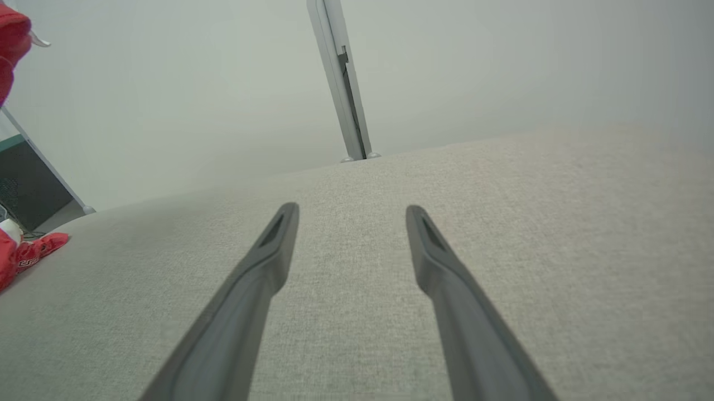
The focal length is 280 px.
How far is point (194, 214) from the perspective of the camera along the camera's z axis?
0.381 m

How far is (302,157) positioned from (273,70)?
22.0 centimetres

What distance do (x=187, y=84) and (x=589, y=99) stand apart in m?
0.926

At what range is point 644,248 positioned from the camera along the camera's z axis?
181 mm

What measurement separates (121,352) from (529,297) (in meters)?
0.302

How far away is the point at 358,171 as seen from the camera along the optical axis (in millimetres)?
381

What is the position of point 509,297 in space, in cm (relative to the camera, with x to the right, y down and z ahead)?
(10.0, 6.5, 17.4)

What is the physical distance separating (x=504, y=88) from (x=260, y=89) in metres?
0.554

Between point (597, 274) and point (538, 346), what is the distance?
0.071 m

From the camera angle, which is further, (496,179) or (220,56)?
(220,56)

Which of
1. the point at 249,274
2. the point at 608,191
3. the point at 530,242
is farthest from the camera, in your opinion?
the point at 608,191

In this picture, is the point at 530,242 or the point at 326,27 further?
the point at 326,27

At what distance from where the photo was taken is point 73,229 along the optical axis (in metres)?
0.468

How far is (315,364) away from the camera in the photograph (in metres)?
0.166

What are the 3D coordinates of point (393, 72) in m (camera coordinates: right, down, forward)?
(0.083, -0.273, 0.598)

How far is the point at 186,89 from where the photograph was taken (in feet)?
2.186

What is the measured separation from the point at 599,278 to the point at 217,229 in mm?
358

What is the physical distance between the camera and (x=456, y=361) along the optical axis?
0.207 feet

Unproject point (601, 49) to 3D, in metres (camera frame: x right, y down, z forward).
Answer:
(0.490, -0.293, 0.519)

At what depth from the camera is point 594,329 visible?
148 mm

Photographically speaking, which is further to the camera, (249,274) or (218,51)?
(218,51)

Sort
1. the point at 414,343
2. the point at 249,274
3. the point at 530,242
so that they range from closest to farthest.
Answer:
the point at 249,274, the point at 414,343, the point at 530,242

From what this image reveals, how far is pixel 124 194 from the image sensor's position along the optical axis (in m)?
0.885
